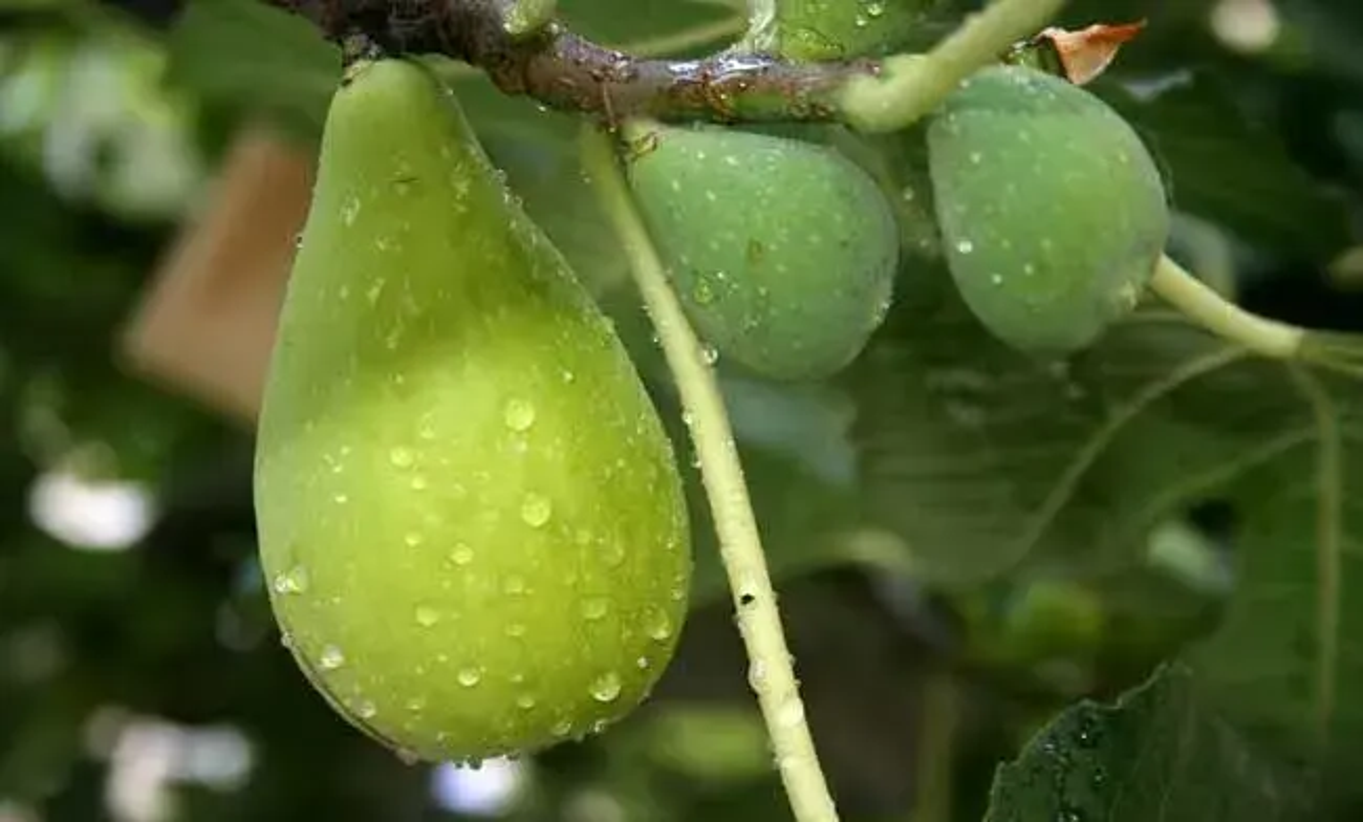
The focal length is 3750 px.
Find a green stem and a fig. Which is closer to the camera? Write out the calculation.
Green stem: pixel (1225, 315), depth ≈ 46.2 cm
Fig: pixel (456, 456), depth ≈ 41.3 cm
Depths: 41.3 < 46.2
Closer: fig
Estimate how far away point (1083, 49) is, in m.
0.42
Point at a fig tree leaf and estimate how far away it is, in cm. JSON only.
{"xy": [1055, 437], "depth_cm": 57.5}
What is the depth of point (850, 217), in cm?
40.2
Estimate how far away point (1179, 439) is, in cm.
58.6
